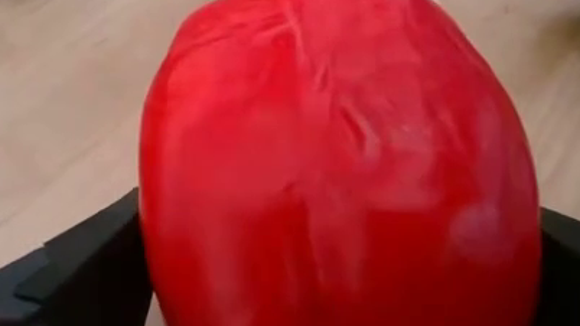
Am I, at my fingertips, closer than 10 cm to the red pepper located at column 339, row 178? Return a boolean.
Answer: true
